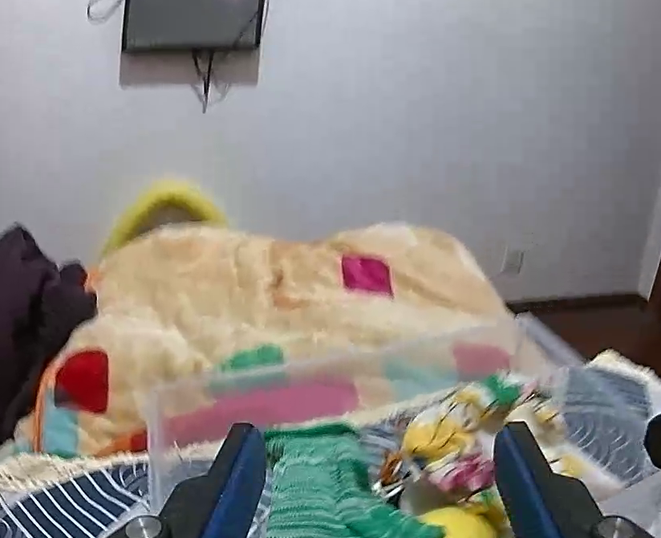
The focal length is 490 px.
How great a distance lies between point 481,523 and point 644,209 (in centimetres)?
234.0

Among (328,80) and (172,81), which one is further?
(328,80)

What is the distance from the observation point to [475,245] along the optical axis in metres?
1.826

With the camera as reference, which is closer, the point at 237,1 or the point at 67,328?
the point at 67,328

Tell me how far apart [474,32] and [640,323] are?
1530 millimetres

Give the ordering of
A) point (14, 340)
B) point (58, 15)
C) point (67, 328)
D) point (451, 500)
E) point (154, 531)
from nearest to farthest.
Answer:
point (154, 531)
point (451, 500)
point (14, 340)
point (67, 328)
point (58, 15)

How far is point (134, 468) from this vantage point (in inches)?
12.13

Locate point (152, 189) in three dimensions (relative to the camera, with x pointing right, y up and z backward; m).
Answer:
(-0.550, 0.251, -1.443)

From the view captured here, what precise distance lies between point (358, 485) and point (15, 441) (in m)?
0.542

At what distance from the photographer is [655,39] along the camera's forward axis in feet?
5.485

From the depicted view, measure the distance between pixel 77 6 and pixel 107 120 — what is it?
0.380 meters

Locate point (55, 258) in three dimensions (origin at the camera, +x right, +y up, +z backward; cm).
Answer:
(-89.4, 5.1, -142.4)

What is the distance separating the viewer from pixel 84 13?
1.184 m

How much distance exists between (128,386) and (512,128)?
62.26 inches

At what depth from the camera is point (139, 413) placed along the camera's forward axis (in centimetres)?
54.5

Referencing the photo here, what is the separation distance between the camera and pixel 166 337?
2.089ft

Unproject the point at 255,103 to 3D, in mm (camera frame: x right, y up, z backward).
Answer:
(-234, 501, -1432)

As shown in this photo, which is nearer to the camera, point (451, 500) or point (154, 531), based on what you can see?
point (154, 531)

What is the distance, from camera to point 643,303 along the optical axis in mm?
2144

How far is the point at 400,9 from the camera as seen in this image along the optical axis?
4.651 ft

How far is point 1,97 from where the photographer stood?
1192 millimetres

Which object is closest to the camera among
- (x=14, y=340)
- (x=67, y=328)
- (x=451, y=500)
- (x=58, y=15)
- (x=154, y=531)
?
(x=154, y=531)

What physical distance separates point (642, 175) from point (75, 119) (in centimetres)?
228.7
